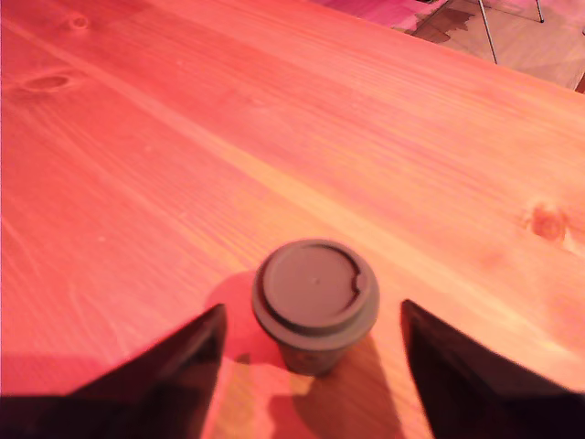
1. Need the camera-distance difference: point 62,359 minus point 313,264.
Roughly 0.9 in
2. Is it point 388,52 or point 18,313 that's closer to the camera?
Point 18,313
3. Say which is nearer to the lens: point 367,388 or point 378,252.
Point 367,388
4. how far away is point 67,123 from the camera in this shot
Roughly 8.9 in
